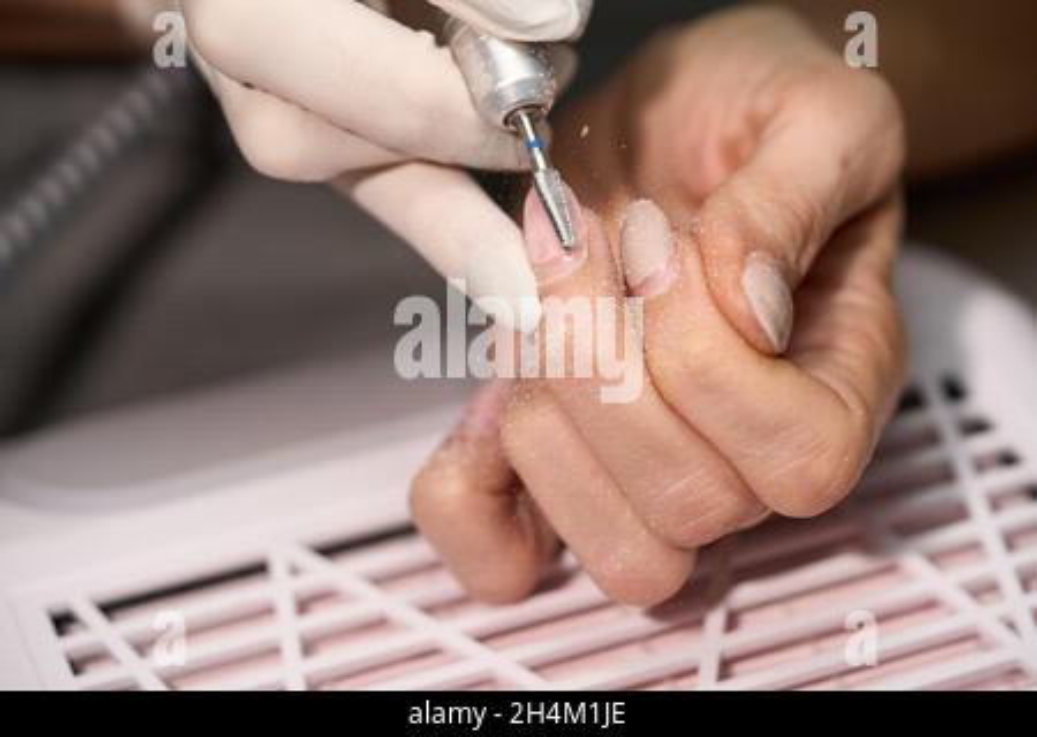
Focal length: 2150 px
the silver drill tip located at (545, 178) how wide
0.4 cm.
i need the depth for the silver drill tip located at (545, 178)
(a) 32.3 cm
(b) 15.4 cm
(a)
